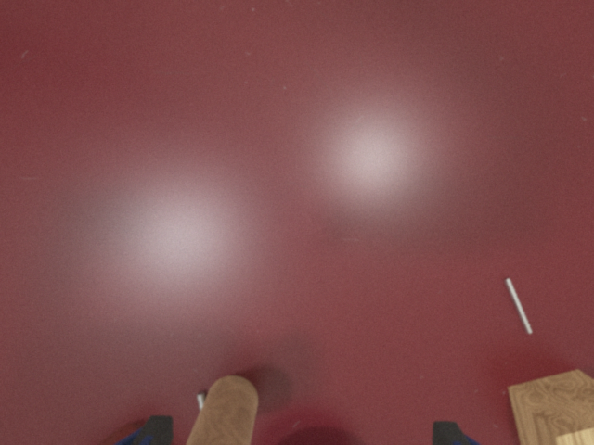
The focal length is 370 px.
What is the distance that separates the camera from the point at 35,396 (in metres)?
0.30

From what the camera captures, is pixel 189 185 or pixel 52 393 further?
pixel 52 393

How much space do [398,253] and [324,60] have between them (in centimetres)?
15.1

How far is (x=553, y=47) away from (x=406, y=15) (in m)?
0.10

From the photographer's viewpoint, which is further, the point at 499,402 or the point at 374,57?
the point at 499,402

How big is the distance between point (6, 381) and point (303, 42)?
35.1 centimetres

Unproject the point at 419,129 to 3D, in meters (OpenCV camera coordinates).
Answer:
(0.089, -0.067, 0.267)

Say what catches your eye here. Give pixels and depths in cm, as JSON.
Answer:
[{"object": "block", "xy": [555, 410], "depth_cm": 25.7}, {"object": "cylinder", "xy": [226, 413], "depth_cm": 24.8}]

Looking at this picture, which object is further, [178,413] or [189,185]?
[178,413]

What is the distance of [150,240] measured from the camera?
281mm

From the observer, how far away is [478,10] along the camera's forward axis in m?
0.26

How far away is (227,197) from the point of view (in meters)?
0.28

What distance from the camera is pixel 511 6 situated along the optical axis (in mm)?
255

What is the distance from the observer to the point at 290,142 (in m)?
0.27

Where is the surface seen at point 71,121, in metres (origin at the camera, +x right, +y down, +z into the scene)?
(-0.165, -0.074, 0.270)

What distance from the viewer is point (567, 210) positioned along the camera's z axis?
0.27 metres

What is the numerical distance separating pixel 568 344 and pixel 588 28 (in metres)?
0.23

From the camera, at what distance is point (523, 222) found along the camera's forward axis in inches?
10.81
